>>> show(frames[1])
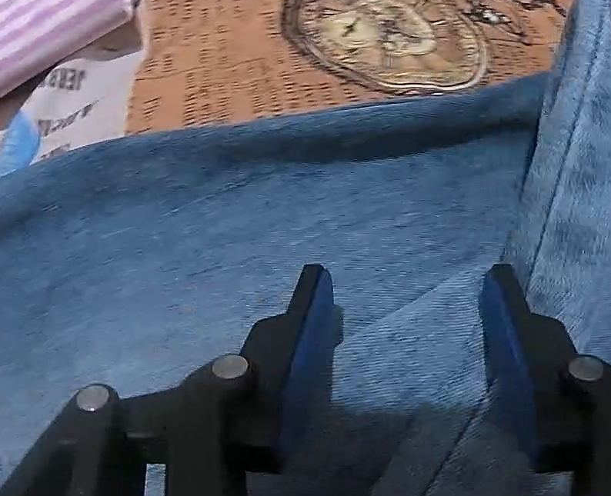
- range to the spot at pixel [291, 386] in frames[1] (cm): 8.4
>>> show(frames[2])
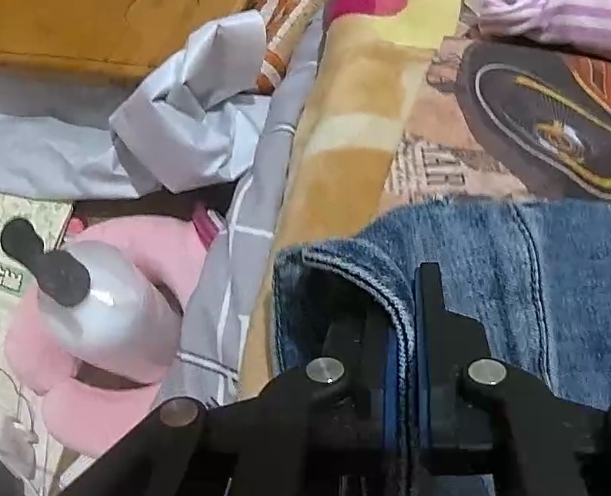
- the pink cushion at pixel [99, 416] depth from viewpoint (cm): 30.2
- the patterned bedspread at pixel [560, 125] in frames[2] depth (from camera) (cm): 21.2
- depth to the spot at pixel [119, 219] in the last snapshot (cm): 35.8
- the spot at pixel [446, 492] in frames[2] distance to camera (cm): 9.2
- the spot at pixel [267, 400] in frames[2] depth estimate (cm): 7.8
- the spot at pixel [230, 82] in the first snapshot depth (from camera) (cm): 24.3
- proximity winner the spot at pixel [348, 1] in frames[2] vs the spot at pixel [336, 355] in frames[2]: spot at pixel [336, 355] in frames[2]
